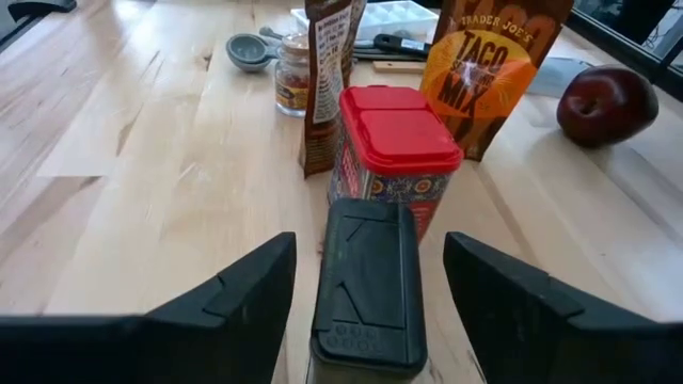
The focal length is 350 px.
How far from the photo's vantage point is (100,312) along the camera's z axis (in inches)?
6.58

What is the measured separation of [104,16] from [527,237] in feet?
1.61

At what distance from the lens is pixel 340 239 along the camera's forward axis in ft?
0.38

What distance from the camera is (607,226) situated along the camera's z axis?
249mm

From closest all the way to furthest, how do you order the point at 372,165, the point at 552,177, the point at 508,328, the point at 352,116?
the point at 508,328
the point at 372,165
the point at 352,116
the point at 552,177

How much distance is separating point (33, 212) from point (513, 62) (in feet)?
1.03

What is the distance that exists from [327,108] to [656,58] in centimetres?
48.4

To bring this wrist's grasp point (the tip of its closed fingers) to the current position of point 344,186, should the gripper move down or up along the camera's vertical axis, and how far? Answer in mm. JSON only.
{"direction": "up", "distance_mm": 21}

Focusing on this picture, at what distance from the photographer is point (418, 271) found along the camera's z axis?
0.364 feet

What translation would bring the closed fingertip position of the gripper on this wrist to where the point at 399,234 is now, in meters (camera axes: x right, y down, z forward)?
(0.009, -0.004, 0.009)

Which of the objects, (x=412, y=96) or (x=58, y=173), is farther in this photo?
(x=58, y=173)

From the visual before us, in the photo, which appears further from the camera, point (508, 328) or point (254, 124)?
point (254, 124)

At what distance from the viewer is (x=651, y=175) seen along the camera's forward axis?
29.9 cm

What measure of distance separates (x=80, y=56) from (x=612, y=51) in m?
0.66

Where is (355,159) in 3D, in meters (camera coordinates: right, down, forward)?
(0.007, -0.015, 0.164)

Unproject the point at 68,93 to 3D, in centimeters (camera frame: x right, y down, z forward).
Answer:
(-22.8, -8.1, 28.6)

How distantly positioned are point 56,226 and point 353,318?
19.6 centimetres

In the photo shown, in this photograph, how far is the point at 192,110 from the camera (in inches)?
11.40

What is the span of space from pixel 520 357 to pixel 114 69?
0.38 metres

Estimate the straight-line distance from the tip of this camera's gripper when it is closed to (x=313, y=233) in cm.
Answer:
11.0

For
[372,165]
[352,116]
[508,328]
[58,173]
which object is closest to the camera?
[508,328]

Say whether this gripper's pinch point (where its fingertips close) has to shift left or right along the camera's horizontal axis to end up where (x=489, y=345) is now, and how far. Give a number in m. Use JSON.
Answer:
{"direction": "right", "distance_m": 0.024}

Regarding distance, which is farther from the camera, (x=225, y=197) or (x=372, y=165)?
(x=225, y=197)

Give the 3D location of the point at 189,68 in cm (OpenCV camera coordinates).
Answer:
(-14.8, -11.9, 33.6)

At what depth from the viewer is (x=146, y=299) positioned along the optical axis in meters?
0.17

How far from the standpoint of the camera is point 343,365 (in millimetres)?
90

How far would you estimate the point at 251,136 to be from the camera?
275 mm
